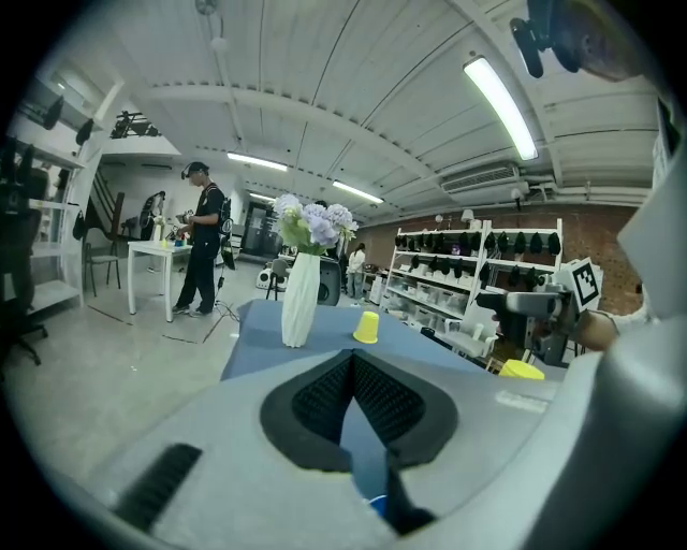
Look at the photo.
Which of the point at 492,278 and the point at 238,149 is the camera farther from? -> the point at 238,149
Checking: how far is the point at 229,306 from the point at 408,270? Report lengths in centimeters. -> 337 centimeters
Guess how far the point at 428,249 is from the lens. Report lengths in centimeters. -> 288 centimeters
Compare the depth of the point at 229,306 and the point at 266,148; which is closer to the camera? -> the point at 229,306
